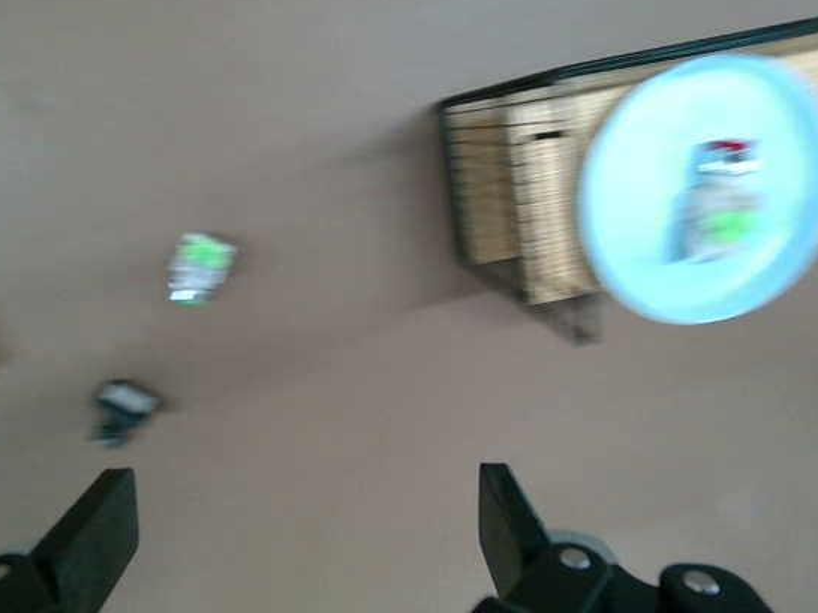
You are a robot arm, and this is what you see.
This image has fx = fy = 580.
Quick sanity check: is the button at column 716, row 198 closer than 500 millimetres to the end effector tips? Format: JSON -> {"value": true}
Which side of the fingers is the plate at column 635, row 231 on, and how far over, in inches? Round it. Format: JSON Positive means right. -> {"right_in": 8}
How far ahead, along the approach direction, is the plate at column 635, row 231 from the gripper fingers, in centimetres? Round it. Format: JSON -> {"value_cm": 25}
